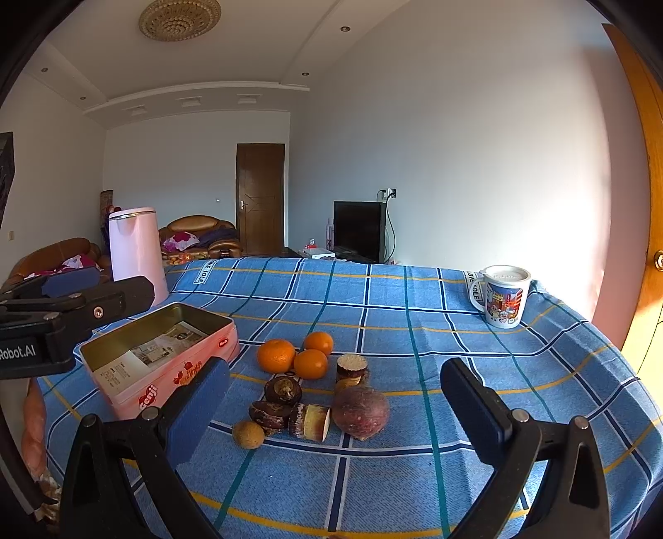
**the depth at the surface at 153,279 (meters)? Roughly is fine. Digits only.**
0.45

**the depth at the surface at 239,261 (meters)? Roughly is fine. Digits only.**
0.58

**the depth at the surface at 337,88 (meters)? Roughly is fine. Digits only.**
2.24

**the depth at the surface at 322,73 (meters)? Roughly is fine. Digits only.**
2.52

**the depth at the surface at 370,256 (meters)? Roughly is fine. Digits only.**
1.85

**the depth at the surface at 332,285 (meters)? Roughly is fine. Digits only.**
0.52

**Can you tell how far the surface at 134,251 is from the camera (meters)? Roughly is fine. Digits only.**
0.40

